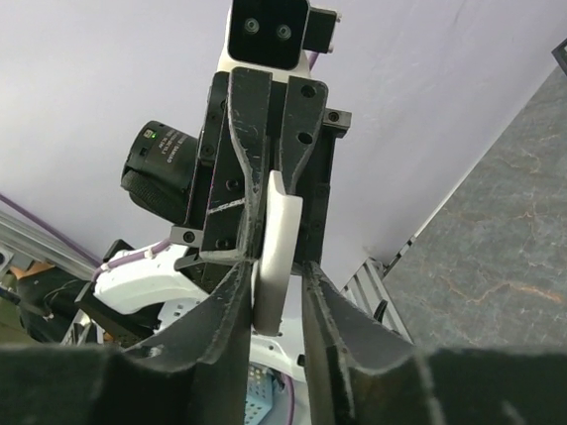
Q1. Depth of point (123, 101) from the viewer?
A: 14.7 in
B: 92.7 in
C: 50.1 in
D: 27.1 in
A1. D: 27.1 in

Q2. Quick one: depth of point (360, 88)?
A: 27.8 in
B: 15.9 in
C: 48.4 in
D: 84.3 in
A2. A: 27.8 in

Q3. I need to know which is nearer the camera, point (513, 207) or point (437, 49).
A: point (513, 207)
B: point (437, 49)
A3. A: point (513, 207)

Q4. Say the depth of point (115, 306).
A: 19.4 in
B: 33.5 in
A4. A: 19.4 in

